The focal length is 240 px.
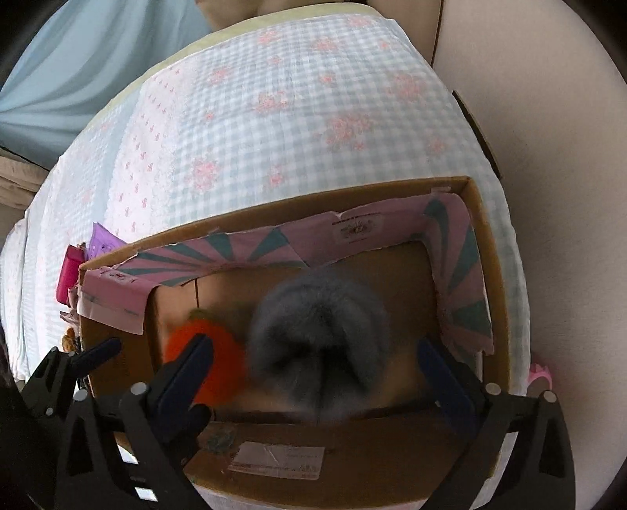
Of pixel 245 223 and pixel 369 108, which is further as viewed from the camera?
pixel 369 108

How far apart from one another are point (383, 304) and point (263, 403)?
0.460ft

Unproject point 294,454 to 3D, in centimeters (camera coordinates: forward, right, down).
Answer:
(13.5, -1.5, 13.5)

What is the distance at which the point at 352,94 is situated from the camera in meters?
0.229

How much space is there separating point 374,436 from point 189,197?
0.305 meters

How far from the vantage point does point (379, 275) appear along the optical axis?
18.9 cm

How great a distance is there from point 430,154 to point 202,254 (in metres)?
0.226

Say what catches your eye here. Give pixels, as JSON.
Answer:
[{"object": "orange toy", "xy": [220, 365]}, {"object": "beige wall", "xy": [568, 196]}, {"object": "fuzzy grey toy", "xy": [319, 334]}]

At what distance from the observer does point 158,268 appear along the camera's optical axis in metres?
0.174

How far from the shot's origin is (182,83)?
29.8 centimetres

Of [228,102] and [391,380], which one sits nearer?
[391,380]

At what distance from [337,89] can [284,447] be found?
36.8 centimetres

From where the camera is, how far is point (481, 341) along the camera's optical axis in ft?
0.317

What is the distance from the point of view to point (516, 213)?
1.082 ft

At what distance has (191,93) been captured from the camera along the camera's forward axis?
285 mm

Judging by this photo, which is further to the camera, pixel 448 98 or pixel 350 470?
pixel 448 98

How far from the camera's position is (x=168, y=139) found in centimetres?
27.7

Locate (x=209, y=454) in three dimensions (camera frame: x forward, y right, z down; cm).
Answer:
(13.3, -8.3, 14.7)
